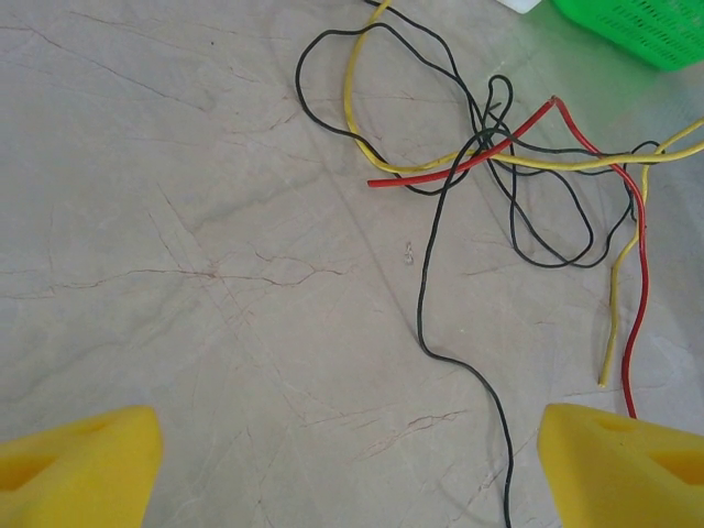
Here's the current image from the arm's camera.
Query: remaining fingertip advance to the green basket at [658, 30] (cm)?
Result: 33.7
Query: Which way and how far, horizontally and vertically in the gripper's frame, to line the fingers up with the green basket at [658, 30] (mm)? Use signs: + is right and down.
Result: 260, -92
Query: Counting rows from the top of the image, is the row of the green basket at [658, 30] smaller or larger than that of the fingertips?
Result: smaller
